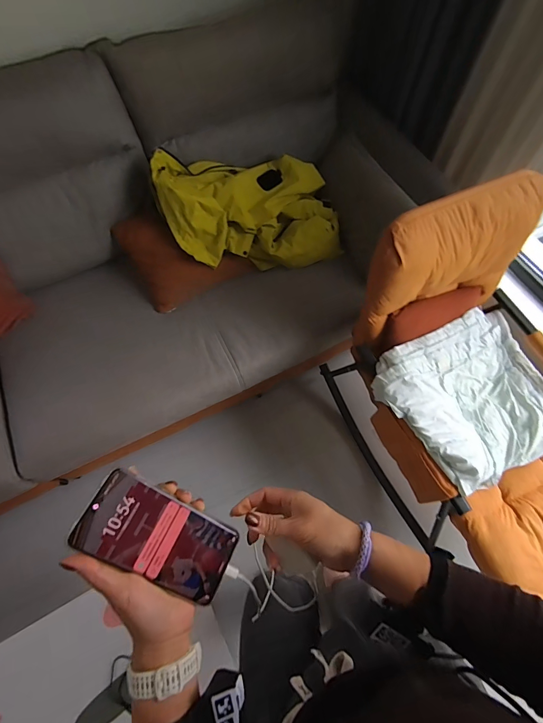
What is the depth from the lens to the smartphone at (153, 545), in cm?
35.3
